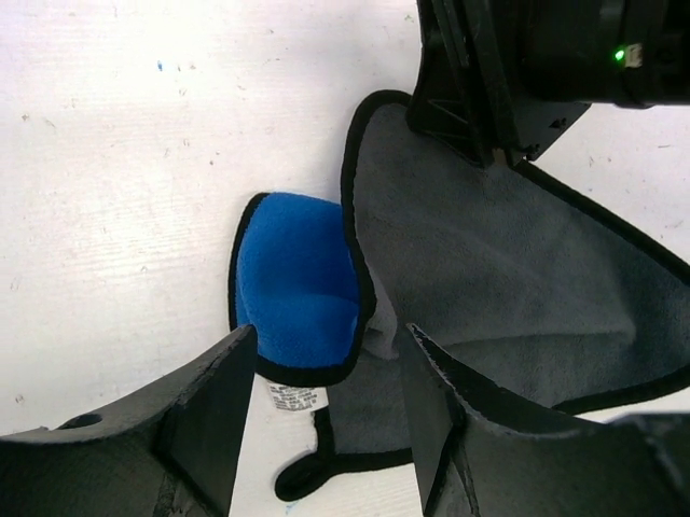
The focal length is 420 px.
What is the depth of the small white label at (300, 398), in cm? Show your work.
Physical size: about 3.4 cm
Opposite edges: (270, 395), (327, 402)
Size in pixels = sqrt((327 - 270)^2 + (402 - 395)^2) = 57 px
Depth = focal length * physical size / size in pixels = 420 * 3.4 / 57 = 25.1 cm
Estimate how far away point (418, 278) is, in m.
0.27
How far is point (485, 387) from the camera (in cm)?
9.0
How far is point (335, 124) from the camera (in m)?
0.26
